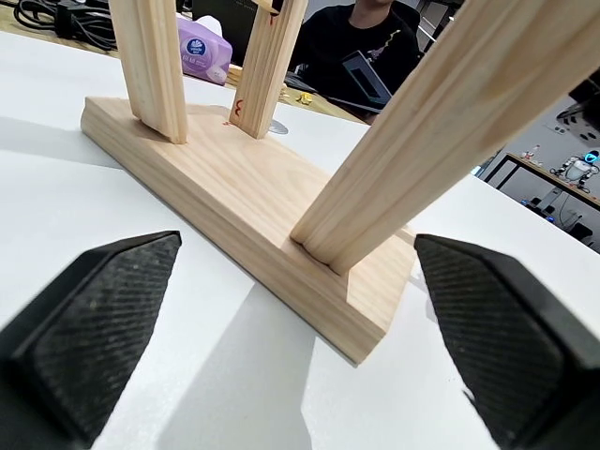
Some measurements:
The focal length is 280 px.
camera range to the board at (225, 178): 18.6 centimetres
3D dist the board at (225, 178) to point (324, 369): 12.8 centimetres
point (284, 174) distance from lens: 23.3 centimetres
